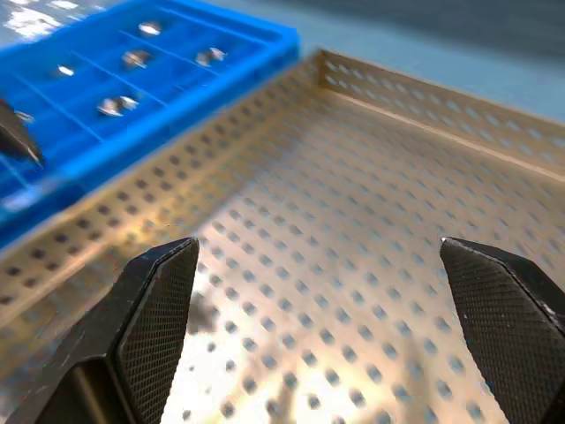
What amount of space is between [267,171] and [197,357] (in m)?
0.147

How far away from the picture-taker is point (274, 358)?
186 mm

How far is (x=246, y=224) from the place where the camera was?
24.5 centimetres

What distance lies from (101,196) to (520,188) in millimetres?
284

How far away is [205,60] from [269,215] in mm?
197

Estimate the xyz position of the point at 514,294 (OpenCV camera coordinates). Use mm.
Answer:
(50, 17, 72)

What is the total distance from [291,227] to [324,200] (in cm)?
3.4

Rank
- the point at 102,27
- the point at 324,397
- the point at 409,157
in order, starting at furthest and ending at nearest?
1. the point at 102,27
2. the point at 409,157
3. the point at 324,397

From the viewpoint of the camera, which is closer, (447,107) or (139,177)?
(139,177)

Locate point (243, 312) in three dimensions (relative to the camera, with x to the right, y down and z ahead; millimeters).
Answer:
(-19, 57, 204)

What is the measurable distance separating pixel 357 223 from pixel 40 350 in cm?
20.8

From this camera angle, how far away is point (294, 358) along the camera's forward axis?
0.185 meters

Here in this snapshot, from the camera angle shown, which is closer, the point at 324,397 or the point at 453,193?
the point at 324,397

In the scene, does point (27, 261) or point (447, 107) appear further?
point (447, 107)

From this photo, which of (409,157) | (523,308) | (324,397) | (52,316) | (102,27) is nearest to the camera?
(523,308)

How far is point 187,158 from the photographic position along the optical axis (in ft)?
0.847

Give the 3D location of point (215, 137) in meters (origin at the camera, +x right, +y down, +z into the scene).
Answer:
(-0.047, -0.060, 0.271)

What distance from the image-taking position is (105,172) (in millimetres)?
217

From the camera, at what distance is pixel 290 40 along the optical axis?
0.299m

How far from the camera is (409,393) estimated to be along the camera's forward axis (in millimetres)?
170

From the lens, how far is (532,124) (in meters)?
0.245

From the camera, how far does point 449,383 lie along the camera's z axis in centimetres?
17.1

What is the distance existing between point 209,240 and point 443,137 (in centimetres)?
20.9
